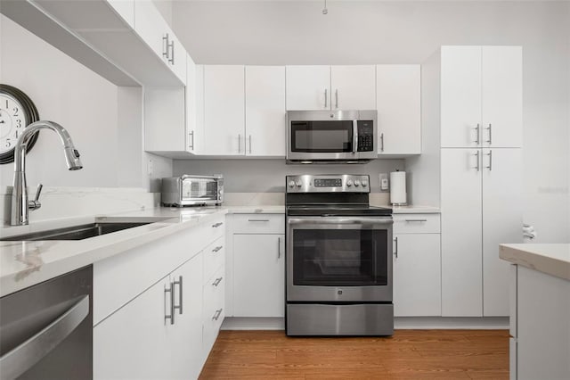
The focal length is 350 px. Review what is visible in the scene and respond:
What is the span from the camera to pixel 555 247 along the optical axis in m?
0.80

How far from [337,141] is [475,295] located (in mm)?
1502

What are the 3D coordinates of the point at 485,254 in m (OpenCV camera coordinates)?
(1.44, 0.46, 2.47)

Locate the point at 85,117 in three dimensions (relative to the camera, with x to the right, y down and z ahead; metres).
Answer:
(-1.18, -0.43, 2.04)

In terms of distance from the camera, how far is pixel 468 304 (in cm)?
248

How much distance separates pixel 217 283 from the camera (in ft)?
7.10

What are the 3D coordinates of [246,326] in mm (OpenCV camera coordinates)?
(-285, 1000, 2541)

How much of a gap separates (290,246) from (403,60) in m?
2.00

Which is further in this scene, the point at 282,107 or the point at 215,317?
the point at 282,107

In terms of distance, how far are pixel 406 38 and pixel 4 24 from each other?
290 centimetres

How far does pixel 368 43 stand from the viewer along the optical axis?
311 centimetres

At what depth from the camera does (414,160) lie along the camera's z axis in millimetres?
2891

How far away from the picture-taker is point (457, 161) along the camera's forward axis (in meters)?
2.47

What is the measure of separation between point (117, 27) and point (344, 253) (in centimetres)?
186

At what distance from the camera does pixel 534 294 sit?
0.76 m

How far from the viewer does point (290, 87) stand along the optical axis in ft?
9.06

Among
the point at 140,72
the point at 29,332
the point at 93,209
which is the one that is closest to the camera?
the point at 29,332

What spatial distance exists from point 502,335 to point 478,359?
1.56ft

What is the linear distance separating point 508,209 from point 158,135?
2.57 meters

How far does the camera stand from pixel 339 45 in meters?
3.12

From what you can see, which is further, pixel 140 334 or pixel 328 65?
pixel 328 65

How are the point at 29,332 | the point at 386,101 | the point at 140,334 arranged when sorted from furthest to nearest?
the point at 386,101 > the point at 140,334 > the point at 29,332

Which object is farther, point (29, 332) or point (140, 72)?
point (140, 72)
